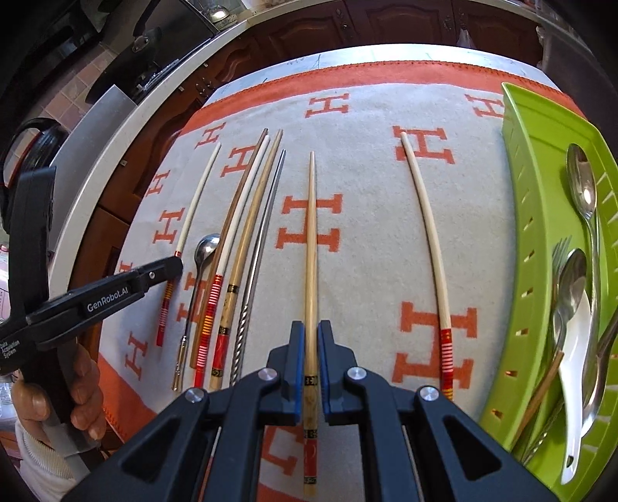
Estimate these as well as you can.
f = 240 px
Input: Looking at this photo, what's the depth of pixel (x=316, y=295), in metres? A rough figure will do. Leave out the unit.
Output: 0.14
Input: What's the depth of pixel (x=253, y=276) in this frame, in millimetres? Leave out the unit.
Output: 162
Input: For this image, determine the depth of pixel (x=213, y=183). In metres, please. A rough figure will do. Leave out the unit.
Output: 0.22
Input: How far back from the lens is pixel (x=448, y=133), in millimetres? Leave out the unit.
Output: 151
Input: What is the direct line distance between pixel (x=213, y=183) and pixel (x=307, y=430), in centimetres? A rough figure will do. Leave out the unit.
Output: 24
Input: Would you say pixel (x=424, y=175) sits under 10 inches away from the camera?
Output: yes
